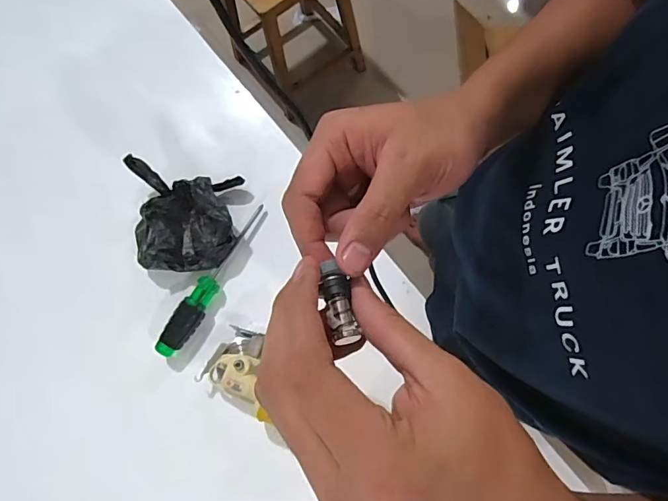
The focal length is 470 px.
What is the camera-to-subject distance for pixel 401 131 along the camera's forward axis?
0.823ft

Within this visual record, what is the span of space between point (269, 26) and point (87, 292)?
91.9cm

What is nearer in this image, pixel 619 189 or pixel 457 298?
pixel 619 189

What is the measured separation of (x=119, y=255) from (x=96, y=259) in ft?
0.145

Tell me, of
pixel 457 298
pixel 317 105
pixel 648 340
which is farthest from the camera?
pixel 317 105

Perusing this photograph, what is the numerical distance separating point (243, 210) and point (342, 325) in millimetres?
452

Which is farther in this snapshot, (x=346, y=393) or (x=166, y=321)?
(x=166, y=321)

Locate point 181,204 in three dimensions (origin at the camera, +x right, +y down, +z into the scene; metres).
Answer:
(-0.199, -0.061, 0.625)

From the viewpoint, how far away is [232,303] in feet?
2.050

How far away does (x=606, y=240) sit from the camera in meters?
0.262

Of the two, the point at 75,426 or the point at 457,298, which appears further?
the point at 75,426

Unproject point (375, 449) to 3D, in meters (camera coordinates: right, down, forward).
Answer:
(0.015, 0.069, 0.168)

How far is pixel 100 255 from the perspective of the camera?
0.684 meters

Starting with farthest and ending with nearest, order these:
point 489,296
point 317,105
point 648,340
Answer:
1. point 317,105
2. point 489,296
3. point 648,340

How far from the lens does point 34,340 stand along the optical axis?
26.87 inches

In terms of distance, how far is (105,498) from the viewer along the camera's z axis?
0.612 meters

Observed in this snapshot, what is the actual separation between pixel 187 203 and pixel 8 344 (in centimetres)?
32.7

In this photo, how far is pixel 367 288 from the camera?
23.6 centimetres

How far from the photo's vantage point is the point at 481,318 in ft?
1.390

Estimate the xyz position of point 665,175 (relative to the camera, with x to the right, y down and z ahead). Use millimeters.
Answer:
(171, -39, 233)

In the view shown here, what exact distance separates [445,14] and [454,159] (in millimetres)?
1994

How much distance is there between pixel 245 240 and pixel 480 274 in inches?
13.24

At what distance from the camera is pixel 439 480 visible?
0.176 metres
